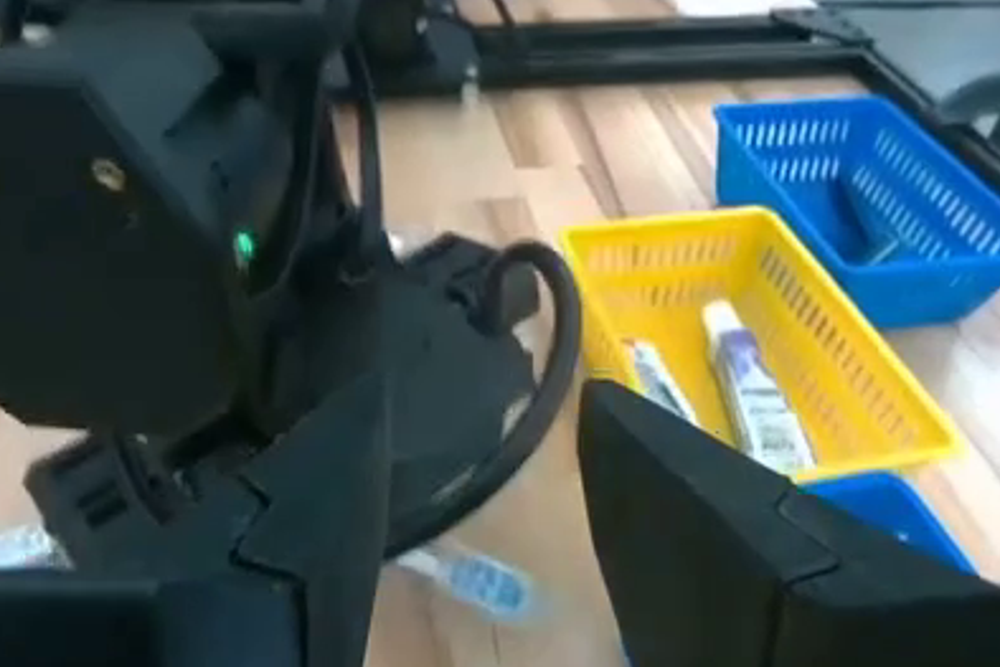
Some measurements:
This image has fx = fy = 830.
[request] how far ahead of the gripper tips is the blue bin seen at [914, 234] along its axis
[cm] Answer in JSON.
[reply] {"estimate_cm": 34.7}
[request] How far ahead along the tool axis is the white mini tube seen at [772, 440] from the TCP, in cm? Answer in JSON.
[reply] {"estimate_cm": 20.9}
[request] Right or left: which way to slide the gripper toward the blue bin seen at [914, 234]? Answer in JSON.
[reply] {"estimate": "right"}
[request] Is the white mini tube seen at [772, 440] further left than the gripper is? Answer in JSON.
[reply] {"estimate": false}
